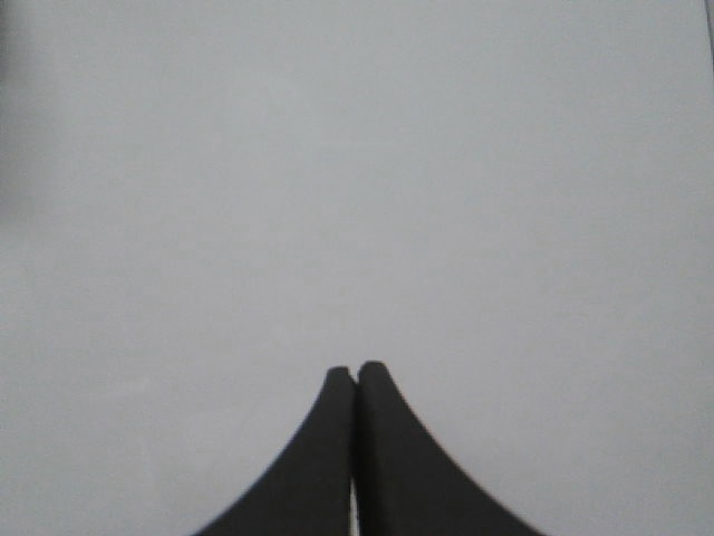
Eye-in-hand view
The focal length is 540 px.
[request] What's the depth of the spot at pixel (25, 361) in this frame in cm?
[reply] 25.9 cm
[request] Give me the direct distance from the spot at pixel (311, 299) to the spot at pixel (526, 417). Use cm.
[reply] 12.8 cm
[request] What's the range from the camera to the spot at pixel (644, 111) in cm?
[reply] 32.8 cm
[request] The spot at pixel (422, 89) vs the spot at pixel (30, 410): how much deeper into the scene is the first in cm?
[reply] 5.3 cm
